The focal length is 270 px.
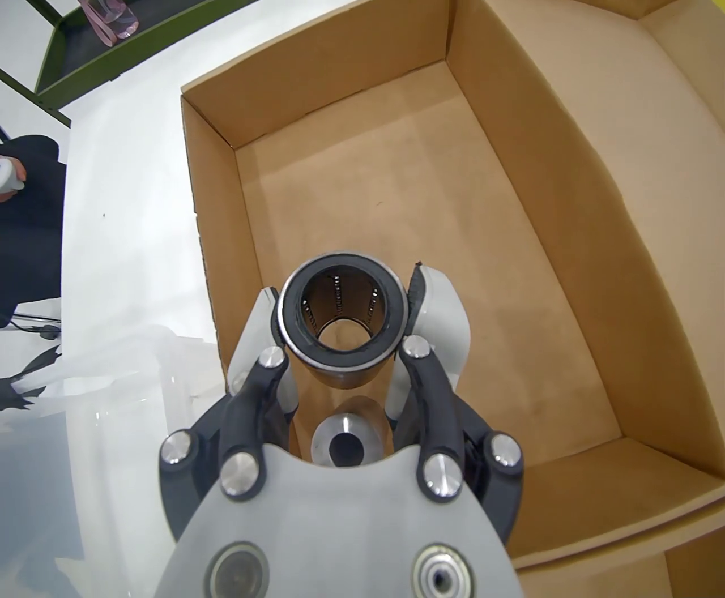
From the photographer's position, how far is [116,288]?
0.250 metres

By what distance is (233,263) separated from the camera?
0.182 meters

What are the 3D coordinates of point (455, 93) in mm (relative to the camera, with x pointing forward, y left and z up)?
(208, -79, 154)

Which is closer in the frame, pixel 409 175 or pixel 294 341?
pixel 294 341

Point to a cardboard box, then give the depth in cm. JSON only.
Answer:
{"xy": [423, 197], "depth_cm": 19.8}

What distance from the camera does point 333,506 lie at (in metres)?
0.053

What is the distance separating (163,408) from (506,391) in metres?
0.257

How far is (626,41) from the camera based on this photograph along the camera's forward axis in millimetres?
174

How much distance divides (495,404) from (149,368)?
0.268m

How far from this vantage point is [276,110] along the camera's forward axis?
0.218m

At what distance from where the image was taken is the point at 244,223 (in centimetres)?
21.5

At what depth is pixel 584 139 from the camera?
0.396 ft

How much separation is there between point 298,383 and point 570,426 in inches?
6.86

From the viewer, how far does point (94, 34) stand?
632 millimetres

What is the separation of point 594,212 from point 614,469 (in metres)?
0.132

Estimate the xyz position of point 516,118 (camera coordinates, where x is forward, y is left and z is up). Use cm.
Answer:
(16.0, -9.9, 10.5)

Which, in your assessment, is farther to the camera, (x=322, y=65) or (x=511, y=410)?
(x=322, y=65)

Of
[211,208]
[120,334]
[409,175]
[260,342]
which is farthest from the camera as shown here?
[120,334]
